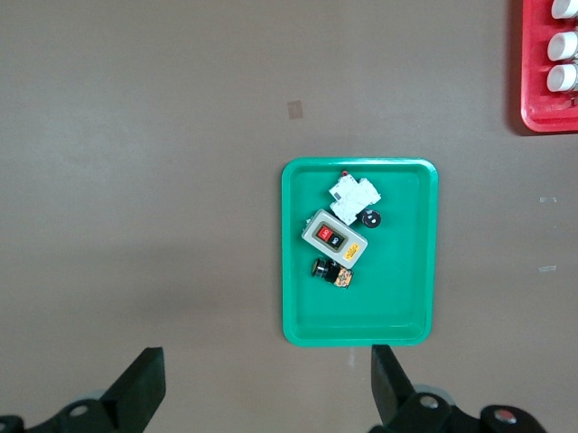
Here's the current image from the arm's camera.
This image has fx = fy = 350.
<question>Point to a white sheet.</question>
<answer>Not visible.</answer>
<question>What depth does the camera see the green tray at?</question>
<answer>63.2 cm.</answer>
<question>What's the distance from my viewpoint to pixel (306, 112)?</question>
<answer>59.2 cm.</answer>
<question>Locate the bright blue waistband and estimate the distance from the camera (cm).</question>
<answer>Not found.</answer>
